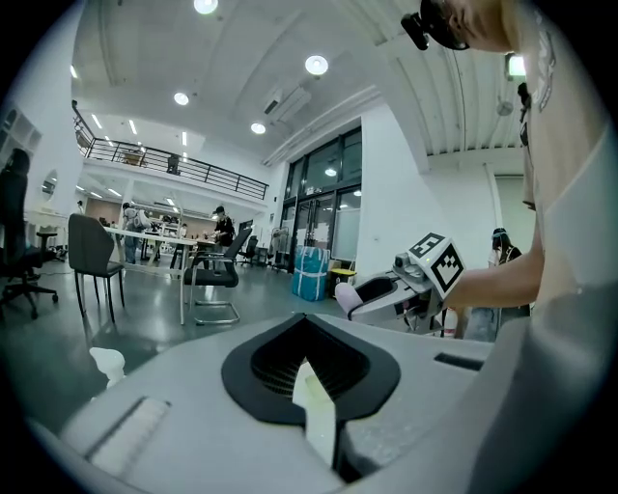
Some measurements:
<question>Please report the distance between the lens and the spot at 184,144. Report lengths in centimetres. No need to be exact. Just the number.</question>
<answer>437</answer>
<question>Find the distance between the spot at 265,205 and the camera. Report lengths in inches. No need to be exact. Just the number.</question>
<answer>248</answer>
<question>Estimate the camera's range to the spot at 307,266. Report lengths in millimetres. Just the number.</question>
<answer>2427</answer>
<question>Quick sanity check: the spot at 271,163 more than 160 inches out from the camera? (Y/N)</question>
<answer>Y</answer>
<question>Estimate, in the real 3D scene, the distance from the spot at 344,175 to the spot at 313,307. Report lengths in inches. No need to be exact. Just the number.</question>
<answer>139</answer>
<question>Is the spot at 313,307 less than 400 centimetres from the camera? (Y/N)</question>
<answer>Y</answer>
